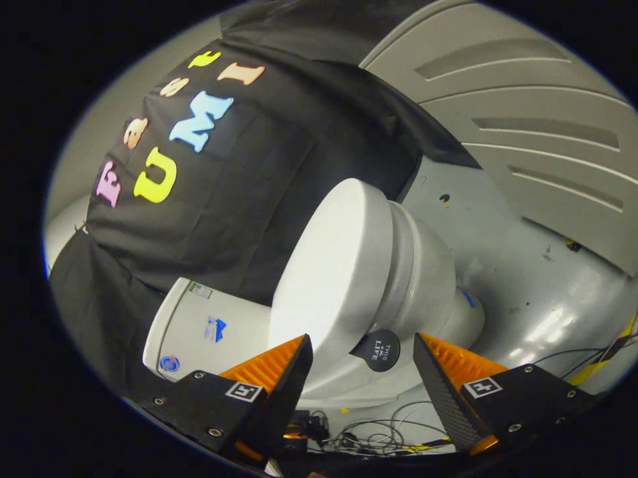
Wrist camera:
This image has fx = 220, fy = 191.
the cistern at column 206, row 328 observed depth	37.1 centimetres
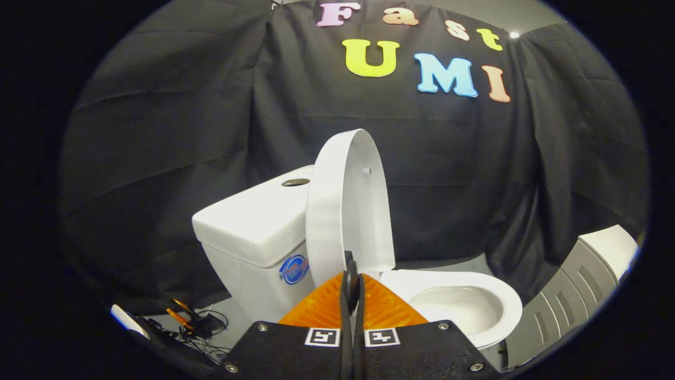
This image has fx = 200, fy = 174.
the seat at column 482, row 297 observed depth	33.7 centimetres
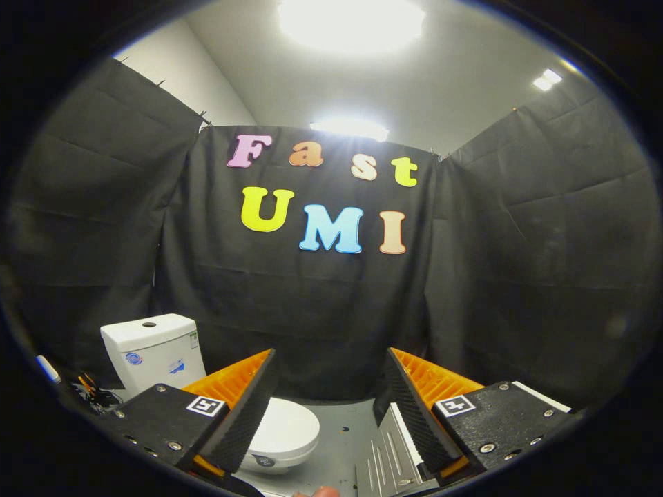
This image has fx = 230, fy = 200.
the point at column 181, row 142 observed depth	117.9 centimetres
